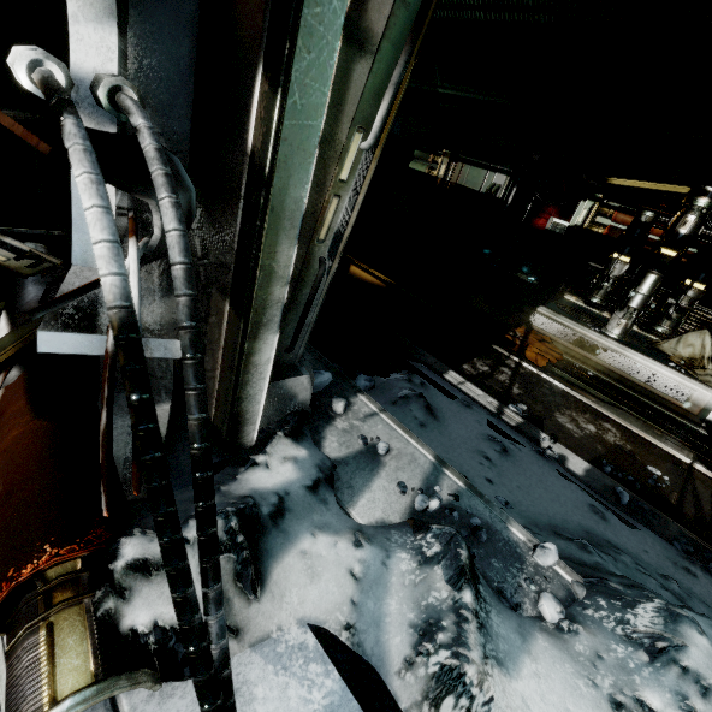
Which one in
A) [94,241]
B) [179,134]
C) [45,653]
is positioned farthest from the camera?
[179,134]

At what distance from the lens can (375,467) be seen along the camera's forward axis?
205 centimetres

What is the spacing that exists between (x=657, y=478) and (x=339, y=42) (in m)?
4.41

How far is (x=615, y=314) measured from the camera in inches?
251

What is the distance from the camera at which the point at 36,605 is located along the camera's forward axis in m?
1.02

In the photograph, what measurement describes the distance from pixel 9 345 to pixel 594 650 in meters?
2.74

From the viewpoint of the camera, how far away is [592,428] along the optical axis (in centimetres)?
418

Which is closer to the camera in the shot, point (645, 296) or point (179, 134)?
point (179, 134)

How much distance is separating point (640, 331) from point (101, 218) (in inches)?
351

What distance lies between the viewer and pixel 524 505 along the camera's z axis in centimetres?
264

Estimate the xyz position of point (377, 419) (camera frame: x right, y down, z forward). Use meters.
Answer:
(0.14, 0.40, 2.43)

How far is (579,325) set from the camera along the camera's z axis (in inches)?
254

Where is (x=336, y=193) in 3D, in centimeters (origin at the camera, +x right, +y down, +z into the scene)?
(-7, -60, 143)

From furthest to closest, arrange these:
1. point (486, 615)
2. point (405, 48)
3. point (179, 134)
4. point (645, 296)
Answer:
point (645, 296) → point (179, 134) → point (486, 615) → point (405, 48)

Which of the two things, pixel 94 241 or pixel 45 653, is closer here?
pixel 94 241

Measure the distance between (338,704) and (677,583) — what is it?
2311mm

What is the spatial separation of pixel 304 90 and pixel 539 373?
4.87 metres

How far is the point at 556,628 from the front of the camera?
1470 mm

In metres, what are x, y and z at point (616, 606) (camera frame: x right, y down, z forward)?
(1.10, 1.06, 1.58)

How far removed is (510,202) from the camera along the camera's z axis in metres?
9.27

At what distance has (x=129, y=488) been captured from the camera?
1464 mm

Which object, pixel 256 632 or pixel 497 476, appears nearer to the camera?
pixel 256 632

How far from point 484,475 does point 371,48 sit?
257 cm
